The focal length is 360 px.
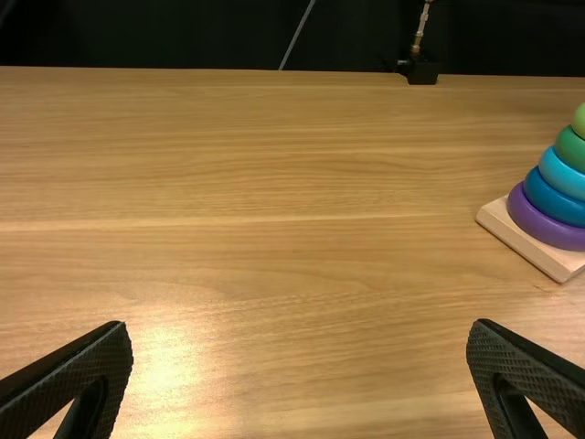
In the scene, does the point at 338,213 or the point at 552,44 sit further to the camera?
the point at 552,44

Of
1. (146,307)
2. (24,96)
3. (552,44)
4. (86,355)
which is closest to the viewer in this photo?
(86,355)

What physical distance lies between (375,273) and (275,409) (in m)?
0.123

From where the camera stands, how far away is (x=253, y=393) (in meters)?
0.204

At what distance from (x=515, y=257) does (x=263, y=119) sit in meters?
0.315

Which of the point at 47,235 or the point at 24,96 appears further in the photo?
the point at 24,96

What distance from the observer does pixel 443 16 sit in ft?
2.075

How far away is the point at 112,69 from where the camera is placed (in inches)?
21.50

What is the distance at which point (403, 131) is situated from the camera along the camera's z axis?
44.9 cm

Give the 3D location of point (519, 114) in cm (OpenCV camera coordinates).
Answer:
(32.0, -14.7, 50.6)

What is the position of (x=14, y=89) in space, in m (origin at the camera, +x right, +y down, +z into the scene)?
(-0.378, -0.173, 0.476)

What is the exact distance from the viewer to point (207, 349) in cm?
22.2

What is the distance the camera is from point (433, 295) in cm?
26.2

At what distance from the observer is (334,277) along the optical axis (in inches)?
10.64

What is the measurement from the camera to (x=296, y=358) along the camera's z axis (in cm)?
22.1

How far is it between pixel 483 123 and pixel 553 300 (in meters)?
0.290

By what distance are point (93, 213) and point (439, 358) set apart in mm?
293

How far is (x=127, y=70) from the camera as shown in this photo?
547mm

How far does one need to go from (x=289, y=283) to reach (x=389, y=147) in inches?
9.08

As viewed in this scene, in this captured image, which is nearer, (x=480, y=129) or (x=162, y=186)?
(x=162, y=186)

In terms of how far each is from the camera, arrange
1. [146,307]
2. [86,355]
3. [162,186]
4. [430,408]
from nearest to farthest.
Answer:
[86,355] → [430,408] → [146,307] → [162,186]

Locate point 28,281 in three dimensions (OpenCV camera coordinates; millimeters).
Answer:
(-190, 45, 252)

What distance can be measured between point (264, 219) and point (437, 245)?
14.9 centimetres
